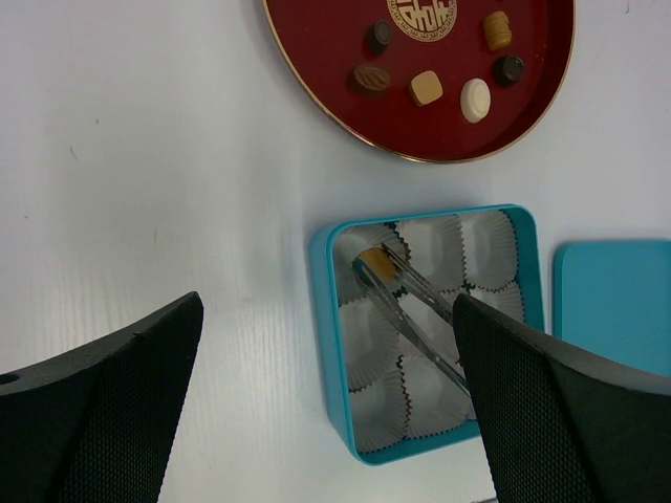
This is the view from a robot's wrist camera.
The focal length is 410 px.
Seen from the camera, which is farther off, the lid or the red plate?
a: the lid
b: the red plate
a

If I drew a straight line from the chocolate at <379, 36> to the lid at <611, 285>, how long would it be?
a: 19 cm
b: 35 cm
b

